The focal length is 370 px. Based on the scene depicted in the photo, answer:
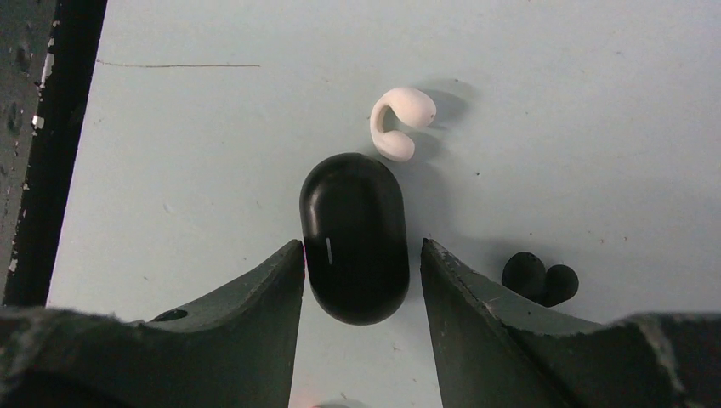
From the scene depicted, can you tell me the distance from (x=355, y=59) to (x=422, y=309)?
0.107m

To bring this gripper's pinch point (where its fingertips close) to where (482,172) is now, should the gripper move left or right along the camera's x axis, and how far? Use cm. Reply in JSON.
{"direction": "right", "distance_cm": 4.7}

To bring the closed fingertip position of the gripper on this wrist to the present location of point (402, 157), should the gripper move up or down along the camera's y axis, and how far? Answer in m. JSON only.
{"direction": "up", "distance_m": 0.035}

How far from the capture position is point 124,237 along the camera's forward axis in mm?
173

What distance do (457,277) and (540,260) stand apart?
58mm

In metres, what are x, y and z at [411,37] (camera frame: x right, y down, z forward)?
(0.018, -0.064, 0.138)

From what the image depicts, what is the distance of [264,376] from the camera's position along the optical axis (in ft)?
0.289

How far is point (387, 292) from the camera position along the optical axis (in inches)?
5.32

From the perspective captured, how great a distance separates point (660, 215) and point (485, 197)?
0.064 m

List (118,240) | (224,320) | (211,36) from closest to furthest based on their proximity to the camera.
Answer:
(224,320) → (211,36) → (118,240)

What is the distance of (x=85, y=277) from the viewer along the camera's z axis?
0.181m

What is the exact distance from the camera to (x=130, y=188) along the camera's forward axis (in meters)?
0.168

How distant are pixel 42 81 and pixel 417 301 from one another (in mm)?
193

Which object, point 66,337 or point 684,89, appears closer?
point 66,337

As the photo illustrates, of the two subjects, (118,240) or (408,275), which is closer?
(408,275)

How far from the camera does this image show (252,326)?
0.257ft

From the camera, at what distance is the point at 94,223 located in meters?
0.175

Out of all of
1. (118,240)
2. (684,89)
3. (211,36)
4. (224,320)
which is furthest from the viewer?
(118,240)

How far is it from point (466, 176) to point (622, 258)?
68mm

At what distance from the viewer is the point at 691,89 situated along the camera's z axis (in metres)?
0.127

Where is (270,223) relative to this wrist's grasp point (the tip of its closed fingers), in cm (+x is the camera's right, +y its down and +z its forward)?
(-4.0, -0.9, 1.1)

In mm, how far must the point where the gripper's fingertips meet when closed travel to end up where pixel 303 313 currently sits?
44

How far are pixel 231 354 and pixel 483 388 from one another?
1.92 inches

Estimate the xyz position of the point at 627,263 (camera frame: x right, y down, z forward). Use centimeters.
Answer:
(10.2, 2.2, 14.0)

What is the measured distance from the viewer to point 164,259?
6.78 inches

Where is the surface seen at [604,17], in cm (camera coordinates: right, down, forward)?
(8.5, -6.6, 12.7)
